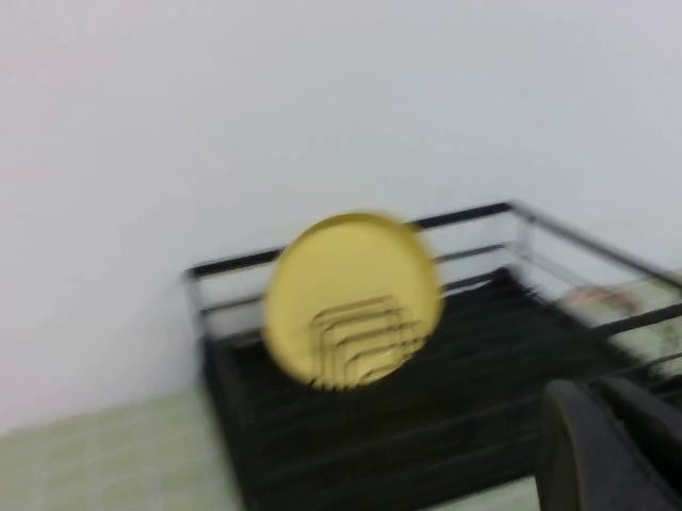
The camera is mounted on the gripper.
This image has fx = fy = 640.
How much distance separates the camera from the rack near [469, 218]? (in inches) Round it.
33 in
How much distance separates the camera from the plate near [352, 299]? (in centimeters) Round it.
69 cm
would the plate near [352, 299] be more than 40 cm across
no
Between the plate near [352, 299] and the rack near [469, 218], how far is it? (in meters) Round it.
0.24 m
